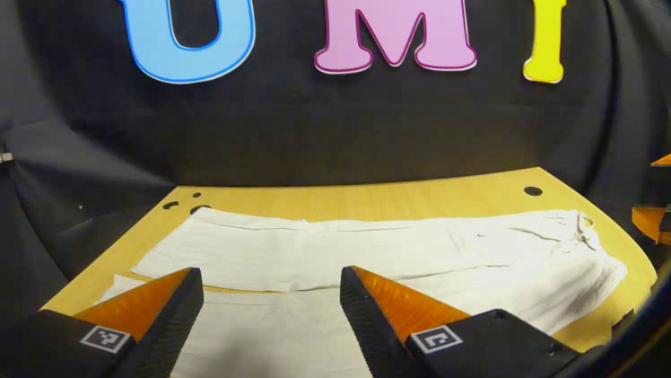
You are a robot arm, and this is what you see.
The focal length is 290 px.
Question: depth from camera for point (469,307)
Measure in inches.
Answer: 14.1 in

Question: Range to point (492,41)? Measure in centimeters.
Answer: 49.6 cm

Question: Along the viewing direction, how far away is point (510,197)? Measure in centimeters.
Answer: 62.0 cm

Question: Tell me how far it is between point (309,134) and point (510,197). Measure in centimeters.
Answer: 52.6 cm

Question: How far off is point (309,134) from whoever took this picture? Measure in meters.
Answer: 0.622 m

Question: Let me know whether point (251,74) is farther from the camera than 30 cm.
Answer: yes

